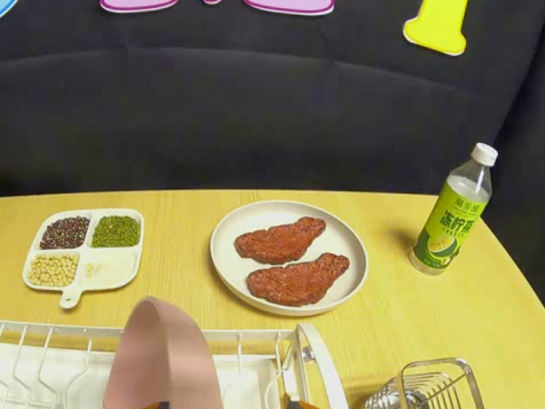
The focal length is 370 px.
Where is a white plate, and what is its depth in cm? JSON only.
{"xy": [271, 212], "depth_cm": 52.2}
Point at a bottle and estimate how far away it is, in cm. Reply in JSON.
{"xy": [465, 195], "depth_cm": 37.8}
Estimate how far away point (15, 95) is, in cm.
44.1
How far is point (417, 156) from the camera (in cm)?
69.8
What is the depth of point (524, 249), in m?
0.749
